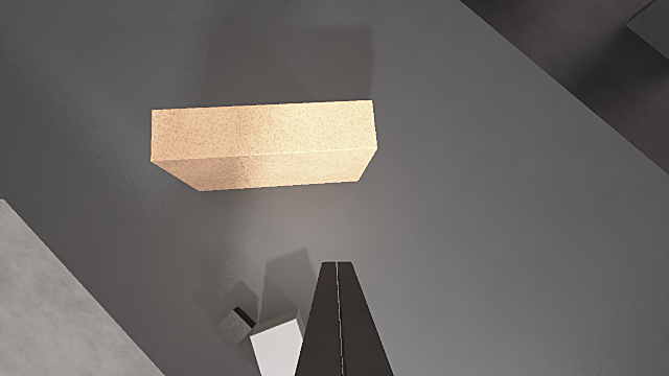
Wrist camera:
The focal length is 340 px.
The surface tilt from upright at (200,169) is 0°.
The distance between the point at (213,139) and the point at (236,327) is 23cm.
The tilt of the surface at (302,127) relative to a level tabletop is 0°.
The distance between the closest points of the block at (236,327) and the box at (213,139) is 16cm.
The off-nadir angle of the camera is 13°.
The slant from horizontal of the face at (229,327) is 0°.
